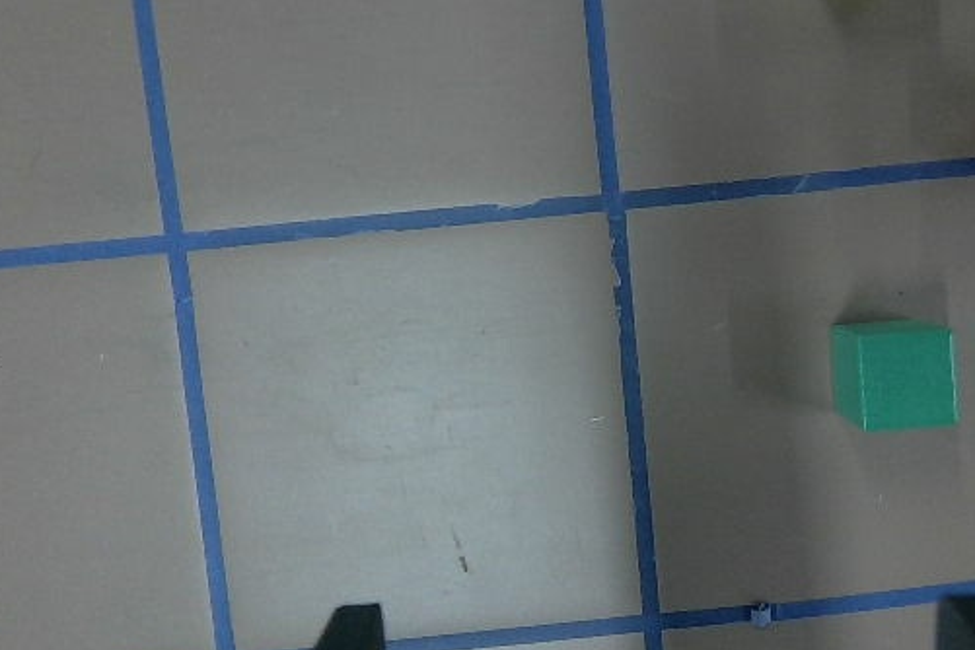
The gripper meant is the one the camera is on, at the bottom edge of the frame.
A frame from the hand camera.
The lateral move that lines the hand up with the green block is 141 millimetres right.
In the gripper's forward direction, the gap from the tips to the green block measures 291 millimetres.
